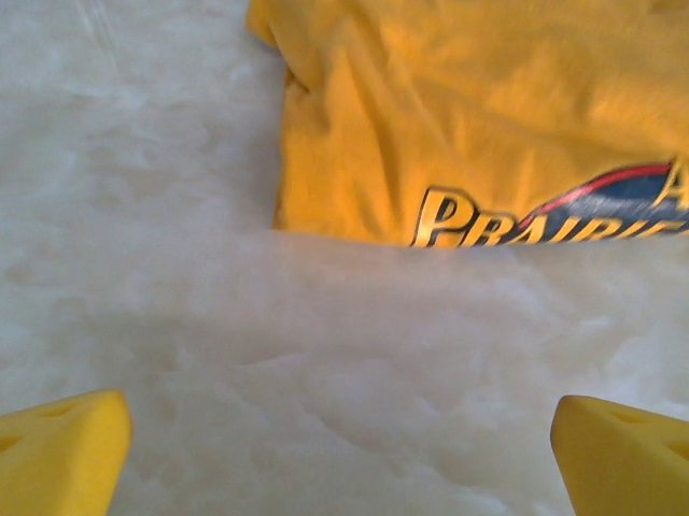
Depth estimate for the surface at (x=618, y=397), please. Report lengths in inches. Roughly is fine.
6 inches
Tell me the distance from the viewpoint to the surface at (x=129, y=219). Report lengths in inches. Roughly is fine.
7 inches
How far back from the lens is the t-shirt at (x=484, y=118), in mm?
157 millimetres
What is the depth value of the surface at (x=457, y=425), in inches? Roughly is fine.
6 inches
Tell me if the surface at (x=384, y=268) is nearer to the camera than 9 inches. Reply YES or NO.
YES
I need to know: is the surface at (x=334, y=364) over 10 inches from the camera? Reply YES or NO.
NO
